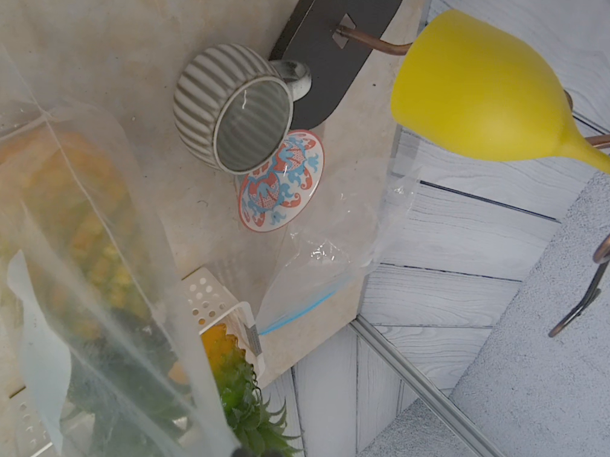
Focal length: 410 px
**Teleop here, how wide is the striped mug so I can set the jaws in centimeters? A rough figure will do. Tell me briefly.**
11 cm or so.

**Tell me the distance from the viewpoint to the striped mug. (Unit: centimeters) A rough figure will do. Answer in a sentence.**
The striped mug sits about 32 cm away.

**Distance of the patterned dish from the lens in centimeters? A rough figure will do. Tell me briefly.**
48 cm.

